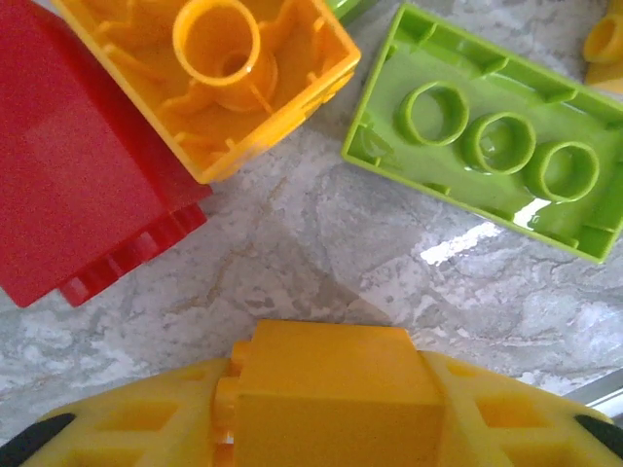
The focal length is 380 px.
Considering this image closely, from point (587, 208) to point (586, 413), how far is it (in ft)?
0.155

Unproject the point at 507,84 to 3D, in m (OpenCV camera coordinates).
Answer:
(0.041, -0.032, 0.081)

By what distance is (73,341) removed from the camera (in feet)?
0.321

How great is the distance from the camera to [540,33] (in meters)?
0.087

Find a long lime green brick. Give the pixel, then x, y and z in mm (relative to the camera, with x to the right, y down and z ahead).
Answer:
(495, 146), at (40, -19, 84)

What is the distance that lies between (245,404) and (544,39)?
0.102 metres

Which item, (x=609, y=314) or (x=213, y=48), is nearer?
(x=213, y=48)

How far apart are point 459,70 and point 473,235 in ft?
0.130

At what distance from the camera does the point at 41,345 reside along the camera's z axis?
9.8 cm

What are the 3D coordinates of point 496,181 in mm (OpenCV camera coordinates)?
(41, -12, 86)

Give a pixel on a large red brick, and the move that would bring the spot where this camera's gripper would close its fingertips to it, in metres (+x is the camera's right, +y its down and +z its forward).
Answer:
[78,184], offset (-0.038, -0.043, -0.034)

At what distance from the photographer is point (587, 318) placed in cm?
10.2

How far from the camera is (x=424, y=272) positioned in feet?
0.321

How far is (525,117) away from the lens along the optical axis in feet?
0.274

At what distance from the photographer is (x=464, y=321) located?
0.101m

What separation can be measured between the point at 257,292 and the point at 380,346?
1.30 inches

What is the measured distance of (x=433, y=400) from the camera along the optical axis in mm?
71

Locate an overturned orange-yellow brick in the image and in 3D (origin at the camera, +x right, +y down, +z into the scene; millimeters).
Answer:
(235, 78), at (-12, -24, 58)

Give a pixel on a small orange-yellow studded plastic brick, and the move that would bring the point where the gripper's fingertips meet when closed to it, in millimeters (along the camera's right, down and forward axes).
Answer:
[336,375], offset (3, -7, -17)

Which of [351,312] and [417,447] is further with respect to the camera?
[351,312]
